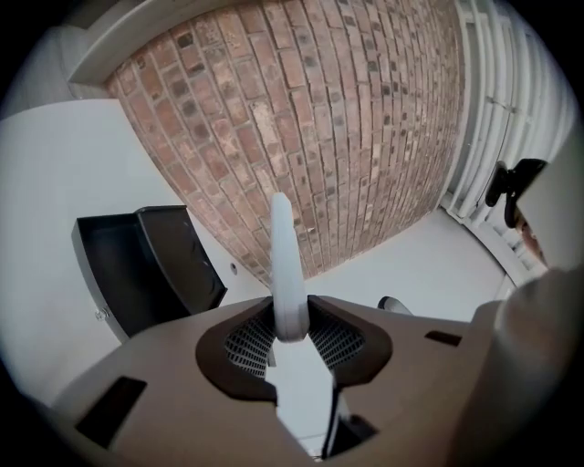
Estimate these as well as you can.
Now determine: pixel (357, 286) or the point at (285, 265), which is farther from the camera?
Pixel (357, 286)
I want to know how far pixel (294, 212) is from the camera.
564 millimeters
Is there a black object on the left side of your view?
Yes, there is.
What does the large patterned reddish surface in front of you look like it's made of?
Bricks
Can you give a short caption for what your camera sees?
A wide-angle view past a gripper toward a white surface with an open black container-like object, a patterned reddish area and pale bars at the right.
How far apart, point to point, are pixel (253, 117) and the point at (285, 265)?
401 millimeters
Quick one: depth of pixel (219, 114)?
271 millimeters
